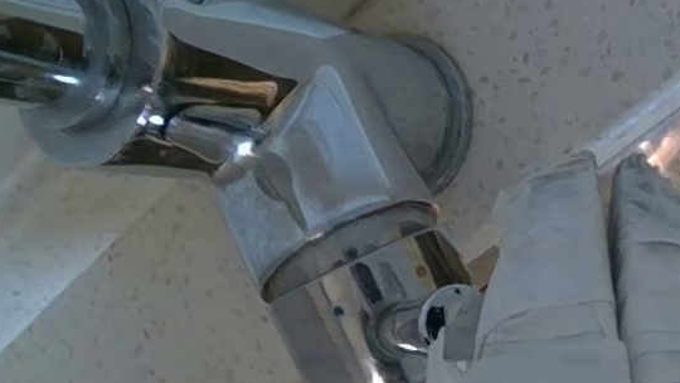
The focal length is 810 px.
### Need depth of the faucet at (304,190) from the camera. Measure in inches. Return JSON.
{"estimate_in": 7.6}

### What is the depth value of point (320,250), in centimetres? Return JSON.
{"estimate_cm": 18.8}

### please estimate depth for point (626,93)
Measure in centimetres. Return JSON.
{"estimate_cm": 22.1}

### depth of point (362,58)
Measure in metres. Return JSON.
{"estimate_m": 0.220}

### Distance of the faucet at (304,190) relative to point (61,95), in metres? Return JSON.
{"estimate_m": 0.052}

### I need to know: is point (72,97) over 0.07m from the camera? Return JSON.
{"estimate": true}

